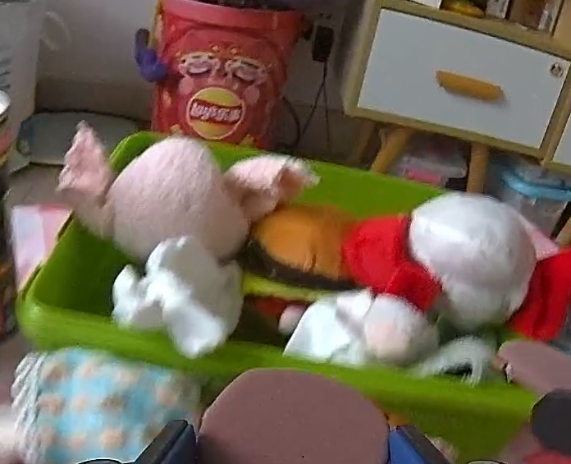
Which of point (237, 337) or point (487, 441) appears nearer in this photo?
point (487, 441)

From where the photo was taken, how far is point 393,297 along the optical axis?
0.890 ft

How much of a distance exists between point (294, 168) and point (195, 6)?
787 mm

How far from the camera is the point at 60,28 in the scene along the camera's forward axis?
107.1 centimetres

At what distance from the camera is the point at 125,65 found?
128.0 centimetres

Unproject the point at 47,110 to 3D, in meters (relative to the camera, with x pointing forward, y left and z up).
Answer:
(1.312, 0.538, 0.285)

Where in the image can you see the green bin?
(102, 310)

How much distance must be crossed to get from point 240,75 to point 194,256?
815 millimetres

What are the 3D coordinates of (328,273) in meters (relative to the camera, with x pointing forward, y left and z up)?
(0.318, -0.022, -0.021)

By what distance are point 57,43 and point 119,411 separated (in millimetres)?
1070

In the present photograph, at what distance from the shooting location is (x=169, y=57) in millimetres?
1071

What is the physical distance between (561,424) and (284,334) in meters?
0.18

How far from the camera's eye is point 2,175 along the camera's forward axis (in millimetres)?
274

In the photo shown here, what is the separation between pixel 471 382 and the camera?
25.0cm

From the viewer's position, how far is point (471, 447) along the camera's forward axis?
0.28 metres

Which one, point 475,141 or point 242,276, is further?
point 475,141

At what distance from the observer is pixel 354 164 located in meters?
1.30

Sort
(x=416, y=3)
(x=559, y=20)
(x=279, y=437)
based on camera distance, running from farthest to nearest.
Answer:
(x=559, y=20) > (x=416, y=3) > (x=279, y=437)
